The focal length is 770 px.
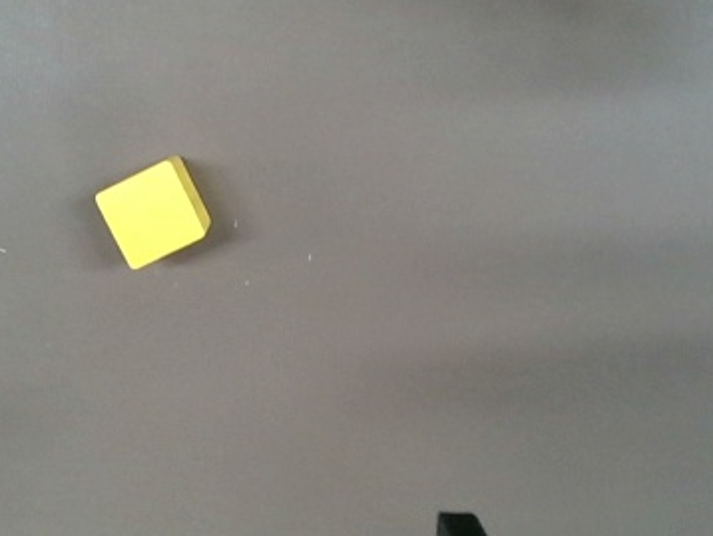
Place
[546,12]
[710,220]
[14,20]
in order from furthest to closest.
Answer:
[710,220] → [546,12] → [14,20]

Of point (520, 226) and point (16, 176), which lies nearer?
point (16, 176)

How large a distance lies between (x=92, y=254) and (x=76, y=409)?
108 mm

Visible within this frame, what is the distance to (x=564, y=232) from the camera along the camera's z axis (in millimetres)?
515

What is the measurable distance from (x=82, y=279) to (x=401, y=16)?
261 millimetres

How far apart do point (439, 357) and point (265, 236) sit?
0.14m

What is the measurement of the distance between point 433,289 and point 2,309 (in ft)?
0.93

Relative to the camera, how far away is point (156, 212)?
43.0 centimetres

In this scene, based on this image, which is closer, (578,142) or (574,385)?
(578,142)

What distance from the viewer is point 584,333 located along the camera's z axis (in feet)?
1.74

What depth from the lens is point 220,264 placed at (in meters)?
0.49

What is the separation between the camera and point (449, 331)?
521 mm

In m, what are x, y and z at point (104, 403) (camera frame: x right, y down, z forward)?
(-0.169, 0.091, 0.504)

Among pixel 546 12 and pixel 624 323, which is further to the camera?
pixel 624 323

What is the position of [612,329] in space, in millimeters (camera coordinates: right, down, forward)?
(168, 41, 533)

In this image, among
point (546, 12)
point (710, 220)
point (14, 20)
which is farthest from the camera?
point (710, 220)

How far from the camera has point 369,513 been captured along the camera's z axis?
543 millimetres

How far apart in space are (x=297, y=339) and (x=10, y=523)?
240mm

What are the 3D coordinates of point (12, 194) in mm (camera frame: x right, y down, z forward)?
(-218, -47, 467)

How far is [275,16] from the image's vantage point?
0.46 metres

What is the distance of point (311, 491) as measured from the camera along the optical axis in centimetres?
53.5

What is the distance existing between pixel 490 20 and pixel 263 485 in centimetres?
33.8

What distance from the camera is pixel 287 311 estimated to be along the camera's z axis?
0.51 meters
